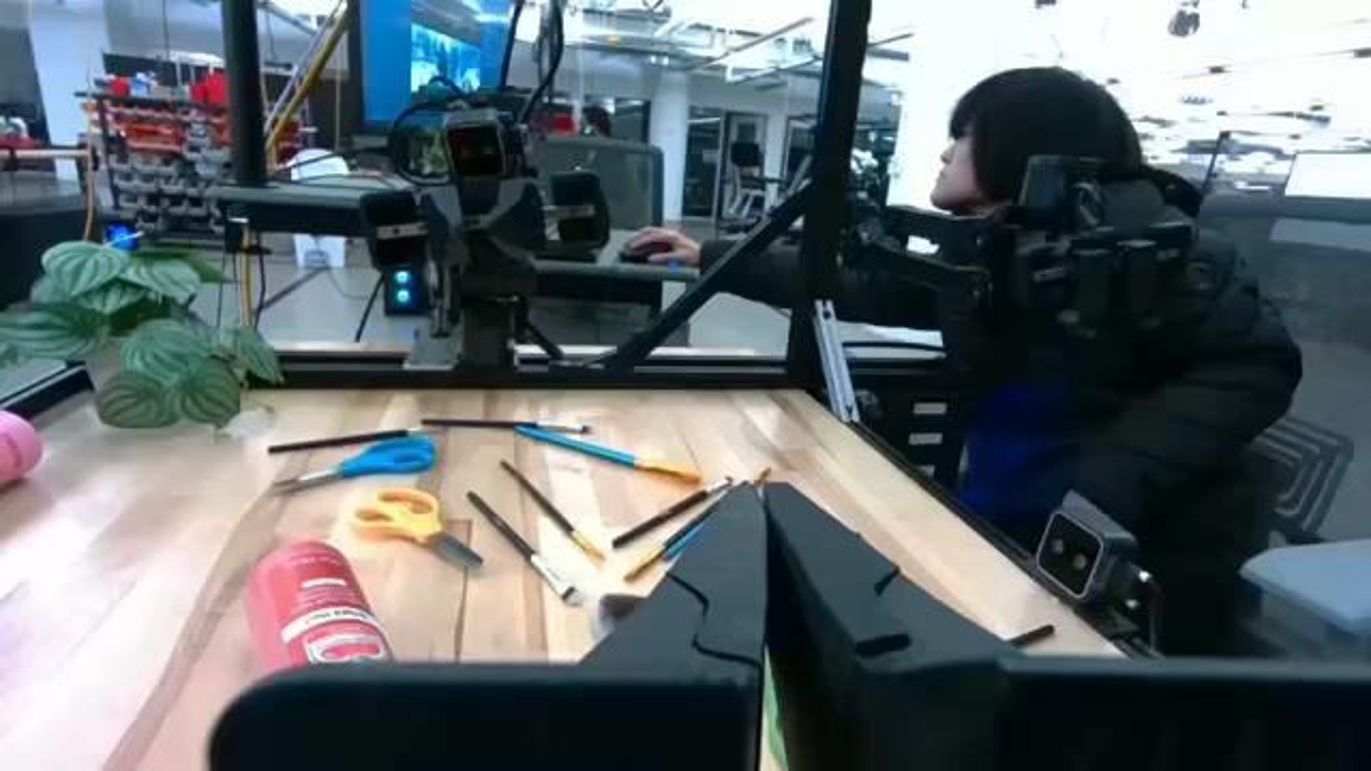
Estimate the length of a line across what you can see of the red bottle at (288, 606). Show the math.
Real span ≈ 5.4 cm
Edges: (247, 611), (364, 599)
Span in pixels = sqrt((364 - 247)^2 + (611 - 599)^2) = 118 px
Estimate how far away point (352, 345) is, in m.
0.777
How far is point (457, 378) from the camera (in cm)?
72.7
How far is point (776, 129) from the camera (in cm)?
445.5
